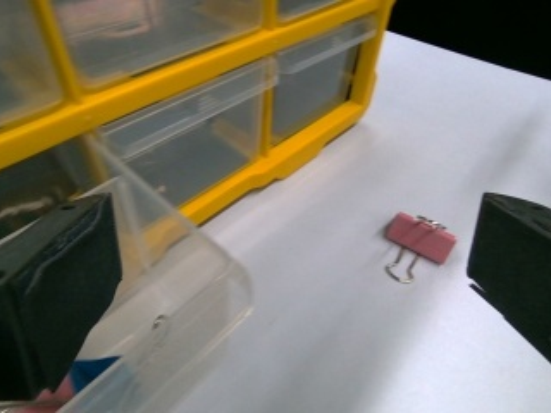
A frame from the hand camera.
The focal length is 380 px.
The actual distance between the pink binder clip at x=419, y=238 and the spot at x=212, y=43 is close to 181 mm.
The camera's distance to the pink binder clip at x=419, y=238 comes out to 257 mm.
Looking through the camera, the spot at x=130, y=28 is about 161 mm away.
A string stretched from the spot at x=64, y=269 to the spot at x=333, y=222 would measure 223 mm.
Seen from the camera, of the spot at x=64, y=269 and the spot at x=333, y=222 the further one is the spot at x=333, y=222.
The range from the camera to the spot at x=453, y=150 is 352 mm.
